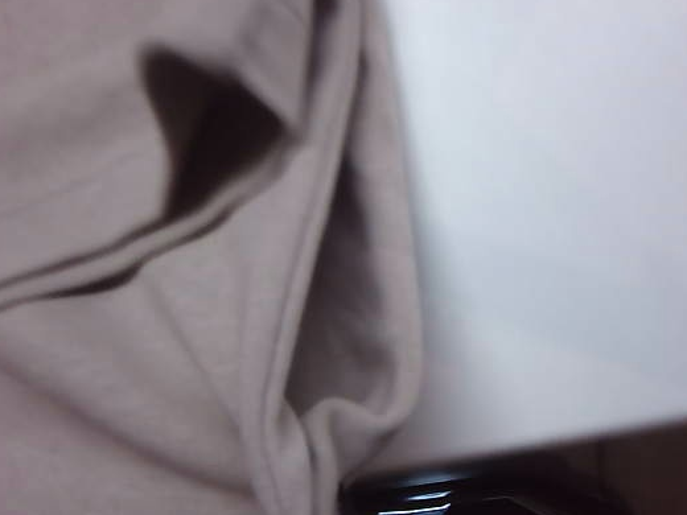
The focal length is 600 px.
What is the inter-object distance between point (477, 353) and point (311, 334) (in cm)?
3.6

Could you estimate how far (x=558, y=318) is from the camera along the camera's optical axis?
0.119 m

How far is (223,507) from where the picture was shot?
0.415 feet

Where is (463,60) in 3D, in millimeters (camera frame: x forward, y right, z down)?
(128, 26, -42)

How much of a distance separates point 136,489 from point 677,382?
11.3 centimetres

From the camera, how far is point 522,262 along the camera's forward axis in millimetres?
122

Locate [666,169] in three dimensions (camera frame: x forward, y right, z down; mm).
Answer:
(111, 61, -17)

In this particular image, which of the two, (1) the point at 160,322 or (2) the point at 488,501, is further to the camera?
(2) the point at 488,501

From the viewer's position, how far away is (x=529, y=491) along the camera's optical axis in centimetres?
78.0

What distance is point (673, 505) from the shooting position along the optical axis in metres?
0.738

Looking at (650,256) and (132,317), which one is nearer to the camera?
(650,256)

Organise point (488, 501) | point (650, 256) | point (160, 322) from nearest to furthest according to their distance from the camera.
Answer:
point (650, 256), point (160, 322), point (488, 501)

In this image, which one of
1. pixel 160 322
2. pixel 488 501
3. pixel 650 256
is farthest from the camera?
pixel 488 501

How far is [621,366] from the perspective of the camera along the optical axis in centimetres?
11.4

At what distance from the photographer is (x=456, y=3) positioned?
0.129m

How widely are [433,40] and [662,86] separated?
47 millimetres

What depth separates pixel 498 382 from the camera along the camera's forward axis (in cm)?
12.4

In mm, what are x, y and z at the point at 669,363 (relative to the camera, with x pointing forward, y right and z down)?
(111, 61, 20)

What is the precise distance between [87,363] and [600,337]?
4.41 inches

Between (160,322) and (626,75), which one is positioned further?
(160,322)

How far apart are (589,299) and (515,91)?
0.045m

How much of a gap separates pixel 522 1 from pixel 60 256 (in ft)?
0.401

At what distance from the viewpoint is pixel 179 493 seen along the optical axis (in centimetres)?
13.0
